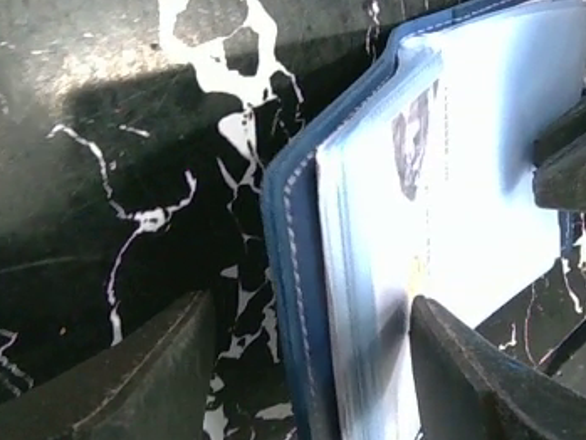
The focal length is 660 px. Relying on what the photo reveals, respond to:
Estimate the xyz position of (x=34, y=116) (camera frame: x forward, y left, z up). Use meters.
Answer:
(0.119, 0.046, 0.018)

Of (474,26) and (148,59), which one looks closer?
(148,59)

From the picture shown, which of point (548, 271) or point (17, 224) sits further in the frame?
point (548, 271)

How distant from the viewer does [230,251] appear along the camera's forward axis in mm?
154

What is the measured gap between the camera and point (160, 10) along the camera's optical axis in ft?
0.418

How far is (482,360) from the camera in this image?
100mm

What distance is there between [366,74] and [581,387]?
23.1 cm

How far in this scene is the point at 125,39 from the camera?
0.125m

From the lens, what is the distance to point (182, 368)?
4.58 inches

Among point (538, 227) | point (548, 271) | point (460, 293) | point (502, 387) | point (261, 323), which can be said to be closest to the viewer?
point (502, 387)

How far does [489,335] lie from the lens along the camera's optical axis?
0.236 m

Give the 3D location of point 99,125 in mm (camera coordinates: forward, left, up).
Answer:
(127, 37, 18)

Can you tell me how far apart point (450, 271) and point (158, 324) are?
0.096 meters

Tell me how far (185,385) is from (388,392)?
55mm

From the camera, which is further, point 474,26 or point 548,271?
point 548,271

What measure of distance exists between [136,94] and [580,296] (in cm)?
21.6

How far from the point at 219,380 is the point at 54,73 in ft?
0.274

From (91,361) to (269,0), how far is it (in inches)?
3.28

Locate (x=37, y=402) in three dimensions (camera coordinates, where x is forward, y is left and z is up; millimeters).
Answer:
(85, 33, -23)

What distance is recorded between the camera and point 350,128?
12.1cm

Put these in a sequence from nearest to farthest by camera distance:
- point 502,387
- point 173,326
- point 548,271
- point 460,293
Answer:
point 502,387 < point 173,326 < point 460,293 < point 548,271

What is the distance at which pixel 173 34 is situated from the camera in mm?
130

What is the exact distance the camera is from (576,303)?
272 millimetres
